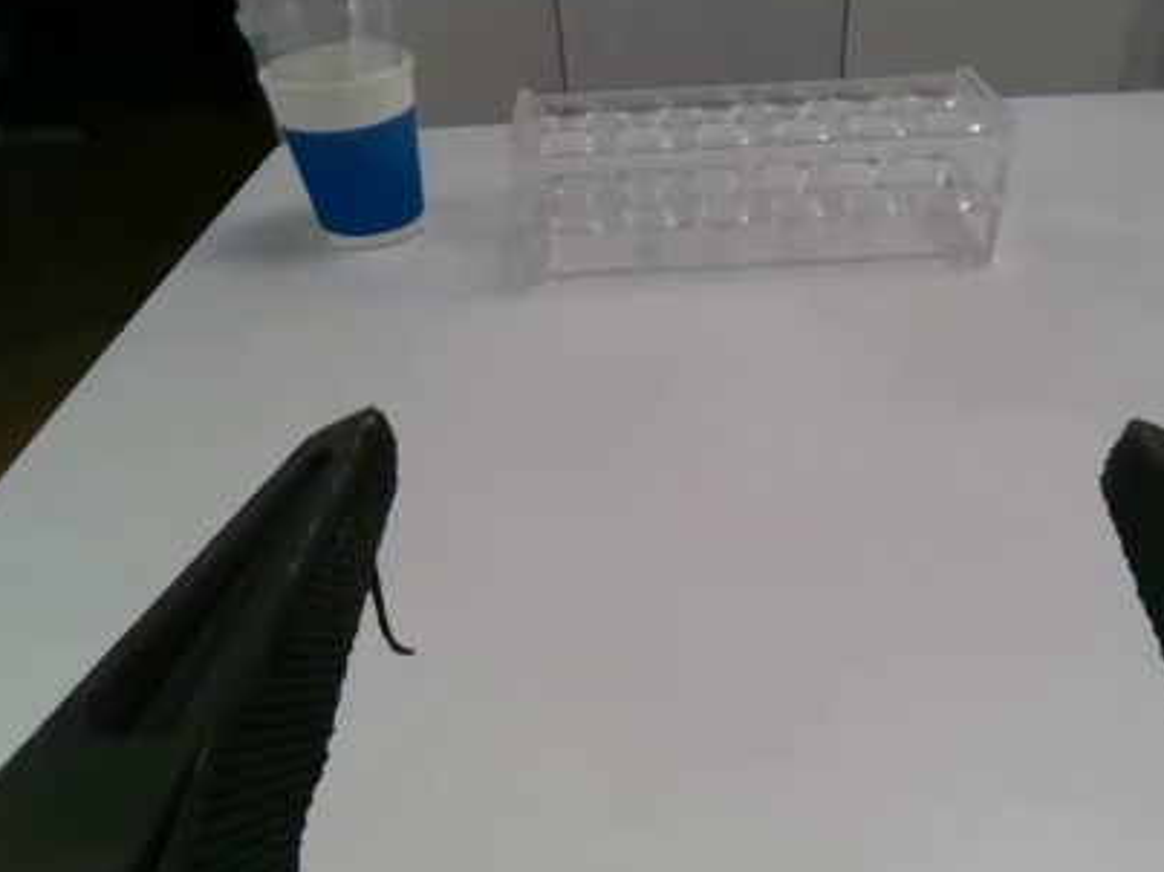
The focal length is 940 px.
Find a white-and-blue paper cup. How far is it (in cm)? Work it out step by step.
Position in the image: (342, 102)
Edges: (334, 43), (351, 245)
Size in pixels = sqrt((351 - 334)^2 + (245 - 43)^2) = 203 px
Physical size: about 10.1 cm
Distance from the camera = focal length * physical size / size in pixels = 940 * 10.1 / 203 = 46.8 cm
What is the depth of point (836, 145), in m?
0.449
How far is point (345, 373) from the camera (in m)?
0.419
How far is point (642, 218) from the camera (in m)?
0.465
